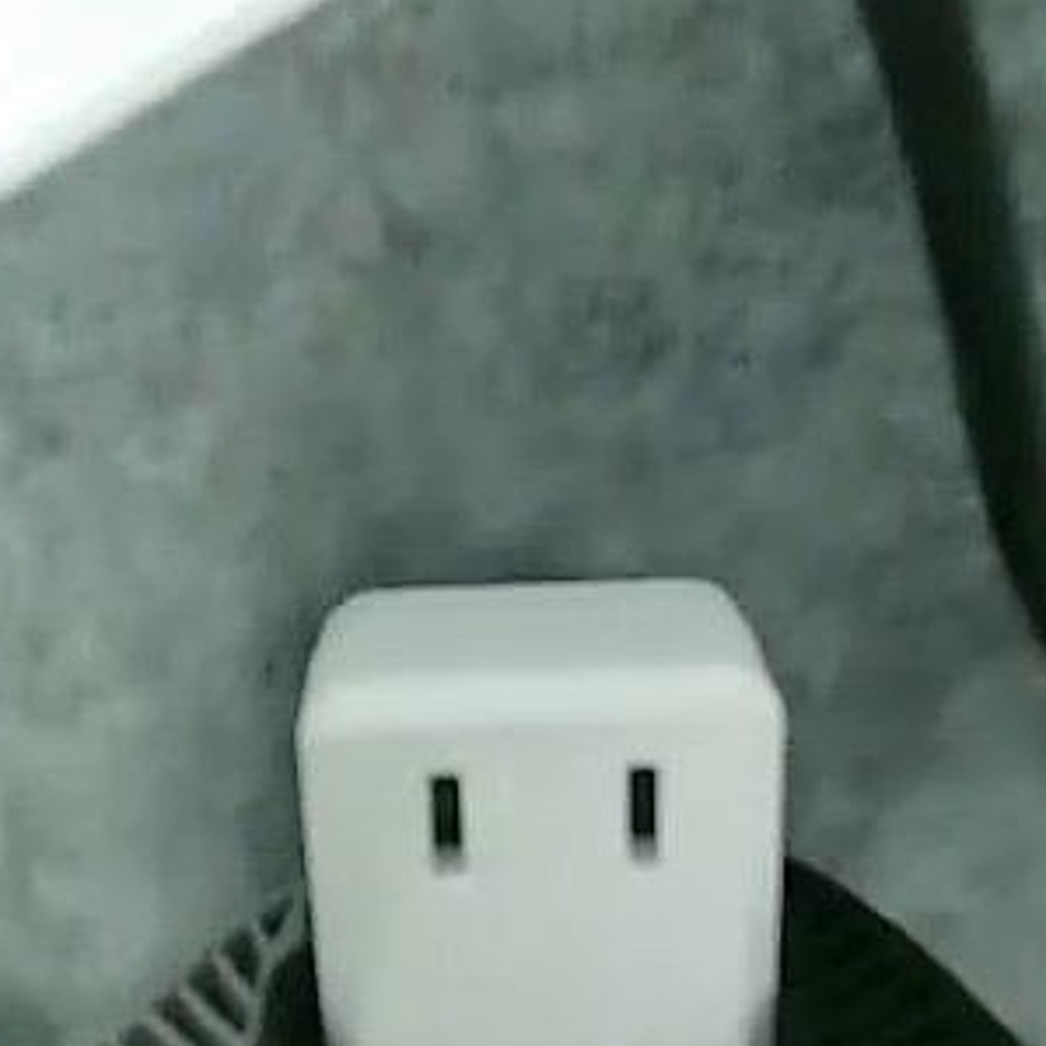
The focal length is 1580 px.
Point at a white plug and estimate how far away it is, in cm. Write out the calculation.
Pixel: (543, 771)
Edge pixels: (320, 972), (774, 957)
Size in the image = √((774 − 320)² + (972 − 957)²) = 454 px
True size ≈ 2.9 cm
Distance = focal length × true size ÷ size in the image = 1580 × 2.9 ÷ 454 = 10.1 cm
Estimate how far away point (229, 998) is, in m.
0.105
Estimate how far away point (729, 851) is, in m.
0.098
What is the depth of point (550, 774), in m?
0.095
